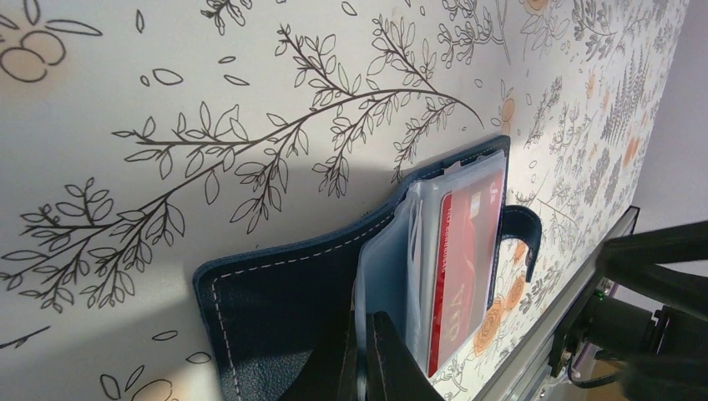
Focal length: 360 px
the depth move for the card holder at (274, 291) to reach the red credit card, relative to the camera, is farther
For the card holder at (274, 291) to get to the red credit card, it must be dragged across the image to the right.
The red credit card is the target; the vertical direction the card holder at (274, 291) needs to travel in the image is up.
